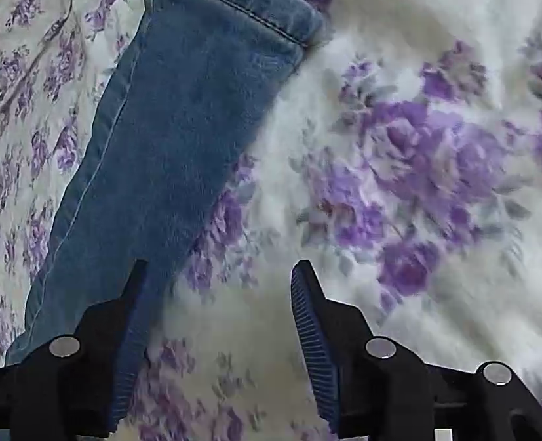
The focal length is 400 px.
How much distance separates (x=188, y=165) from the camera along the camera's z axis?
170 mm

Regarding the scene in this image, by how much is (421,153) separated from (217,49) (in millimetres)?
96

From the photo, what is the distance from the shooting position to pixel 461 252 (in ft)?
0.34

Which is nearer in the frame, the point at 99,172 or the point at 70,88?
the point at 99,172

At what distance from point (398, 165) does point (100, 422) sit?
10.3cm

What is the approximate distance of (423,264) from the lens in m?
0.11

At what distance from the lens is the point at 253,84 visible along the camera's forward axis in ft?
0.49

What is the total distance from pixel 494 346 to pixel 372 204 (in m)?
0.06

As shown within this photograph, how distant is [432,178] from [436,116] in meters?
0.02

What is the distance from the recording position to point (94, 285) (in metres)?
0.21

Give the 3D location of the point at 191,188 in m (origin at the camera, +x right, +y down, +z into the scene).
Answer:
(-0.034, -0.014, 0.170)

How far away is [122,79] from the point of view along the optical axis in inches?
7.85

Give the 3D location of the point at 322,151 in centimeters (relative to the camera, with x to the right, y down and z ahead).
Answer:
(1.7, -2.3, 13.5)

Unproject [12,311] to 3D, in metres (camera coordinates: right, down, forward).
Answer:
(-0.238, 0.093, 0.317)

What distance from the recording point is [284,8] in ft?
0.45

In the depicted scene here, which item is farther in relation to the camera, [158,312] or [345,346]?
[158,312]

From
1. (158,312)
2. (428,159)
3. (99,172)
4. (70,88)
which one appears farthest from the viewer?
(70,88)

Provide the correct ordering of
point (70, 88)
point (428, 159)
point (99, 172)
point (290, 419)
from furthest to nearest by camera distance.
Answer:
point (70, 88)
point (99, 172)
point (290, 419)
point (428, 159)

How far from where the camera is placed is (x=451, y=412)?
2.91 inches

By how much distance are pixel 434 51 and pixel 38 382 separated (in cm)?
13.3

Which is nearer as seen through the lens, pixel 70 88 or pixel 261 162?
pixel 261 162

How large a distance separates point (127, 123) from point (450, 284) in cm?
16.8

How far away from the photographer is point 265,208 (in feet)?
0.49
